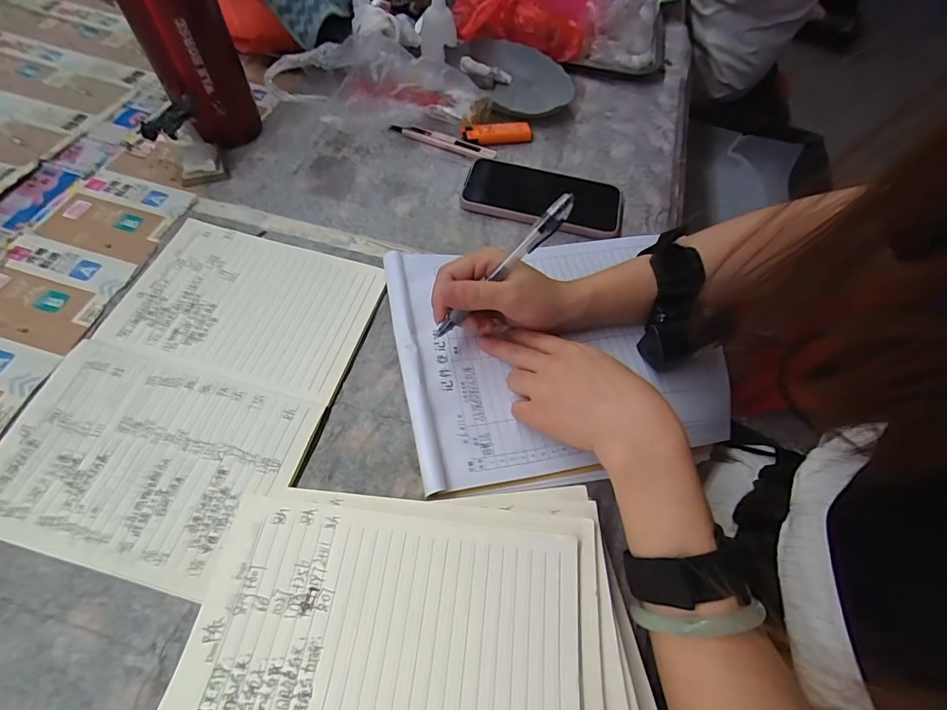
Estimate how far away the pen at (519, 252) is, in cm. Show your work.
Opposite edges: (574, 196), (442, 336)
Actual span across the line of sight: about 13.8 cm
Span in pixels = sqrt((574 - 442)^2 + (336 - 196)^2) = 192 px
Focal length: about 430 px
Depth = focal length * actual span / span in pixels = 430 * 13.8 / 192 = 30.9 cm
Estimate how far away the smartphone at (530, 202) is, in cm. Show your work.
Opposite edges: (465, 180), (623, 215)
Actual span across the line of sight: about 16.7 cm
Span in pixels = sqrt((623 - 465)^2 + (215 - 180)^2) = 162 px
Depth = focal length * actual span / span in pixels = 430 * 16.7 / 162 = 44.3 cm
